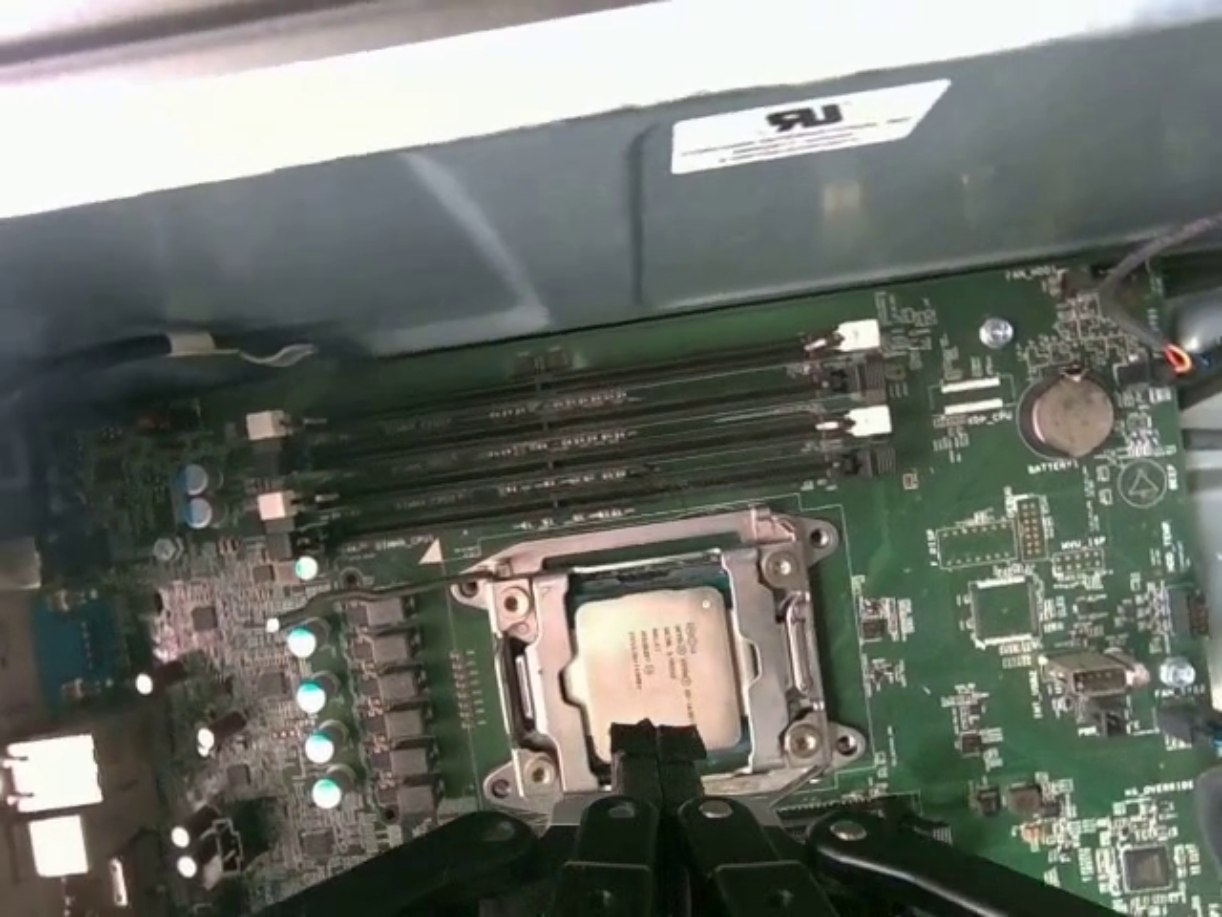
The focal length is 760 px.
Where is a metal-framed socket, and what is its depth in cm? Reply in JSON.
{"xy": [520, 675], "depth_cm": 20.4}
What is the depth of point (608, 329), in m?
0.203
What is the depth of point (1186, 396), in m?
0.208
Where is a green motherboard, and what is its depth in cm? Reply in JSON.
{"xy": [991, 629], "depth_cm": 20.2}
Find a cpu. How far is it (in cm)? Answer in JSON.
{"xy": [650, 658], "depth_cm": 19.8}
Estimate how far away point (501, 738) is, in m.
0.209
